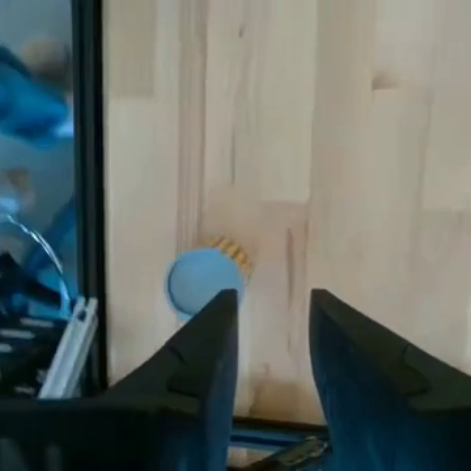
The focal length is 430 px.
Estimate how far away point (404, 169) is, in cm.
35.5
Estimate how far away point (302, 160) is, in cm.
36.8
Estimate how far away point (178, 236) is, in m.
0.398
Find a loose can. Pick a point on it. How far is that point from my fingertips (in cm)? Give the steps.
Where the fingertips would meet: at (280, 307), depth: about 10.9 cm
Loose can: at (202, 280), depth: about 34.7 cm
Forward = object depth - fingertip depth = 34.7 - 10.9 = 23.8 cm
Right of the fingertips: about -4.1 cm
Down from the fingertips: about 1.9 cm
Total distance = sqrt(forward^2 + right^2 + down^2) = sqrt(23.8^2 + (-4.1)^2 + 1.9^2) = 24.2 cm
